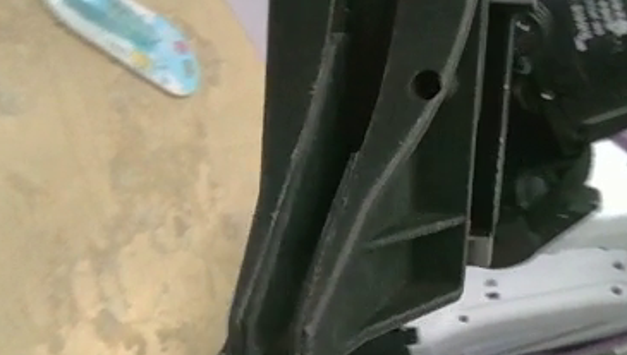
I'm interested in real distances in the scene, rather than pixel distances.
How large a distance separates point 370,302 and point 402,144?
41 millimetres

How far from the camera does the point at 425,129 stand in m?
0.191

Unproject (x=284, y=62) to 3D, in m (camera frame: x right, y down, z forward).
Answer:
(-0.008, -0.031, 0.207)

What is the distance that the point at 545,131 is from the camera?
0.298 metres

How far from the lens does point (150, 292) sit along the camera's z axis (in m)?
0.561

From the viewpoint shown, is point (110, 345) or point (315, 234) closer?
point (315, 234)

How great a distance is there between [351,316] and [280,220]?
29 mm

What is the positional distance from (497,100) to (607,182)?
0.612 ft

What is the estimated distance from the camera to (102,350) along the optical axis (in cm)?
50.2

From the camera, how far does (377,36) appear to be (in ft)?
0.679

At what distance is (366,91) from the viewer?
0.663ft

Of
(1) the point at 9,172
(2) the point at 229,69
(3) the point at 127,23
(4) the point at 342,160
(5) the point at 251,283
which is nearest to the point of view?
(5) the point at 251,283

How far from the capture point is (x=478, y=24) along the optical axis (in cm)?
20.5

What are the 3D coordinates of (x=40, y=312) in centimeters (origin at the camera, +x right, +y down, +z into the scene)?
(-17.5, 8.8, 47.6)

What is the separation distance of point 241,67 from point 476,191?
0.597 metres

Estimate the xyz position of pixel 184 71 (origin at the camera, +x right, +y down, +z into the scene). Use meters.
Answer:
(-0.117, -0.096, 0.705)

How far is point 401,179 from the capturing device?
0.668 feet

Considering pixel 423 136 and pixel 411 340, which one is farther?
pixel 411 340

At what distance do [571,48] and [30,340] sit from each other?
1.189ft

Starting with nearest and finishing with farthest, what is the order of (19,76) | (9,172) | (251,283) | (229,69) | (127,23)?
(251,283)
(9,172)
(19,76)
(127,23)
(229,69)

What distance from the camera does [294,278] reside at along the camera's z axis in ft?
0.580

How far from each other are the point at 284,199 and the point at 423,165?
0.154ft
